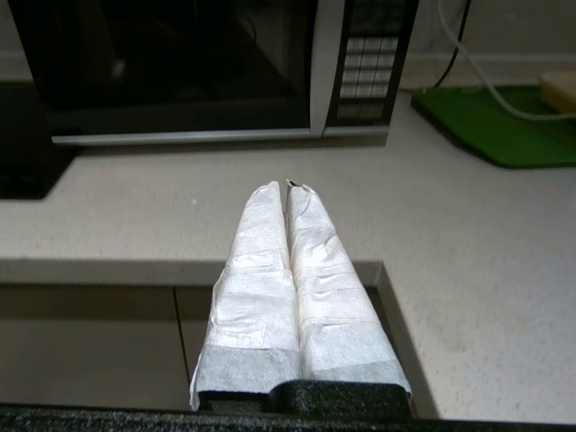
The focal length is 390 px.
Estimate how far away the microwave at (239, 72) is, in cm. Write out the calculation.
Physical size ≈ 48.6 cm
Endpoints: (31, 72), (401, 72)
Size in pixels = 401 − 31 = 370 px
Depth = focal length × physical size / size in pixels = 390 × 48.6 / 370 = 51.2 cm
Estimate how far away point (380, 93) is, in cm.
53.3
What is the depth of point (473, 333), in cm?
33.2
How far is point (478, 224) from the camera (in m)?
0.45
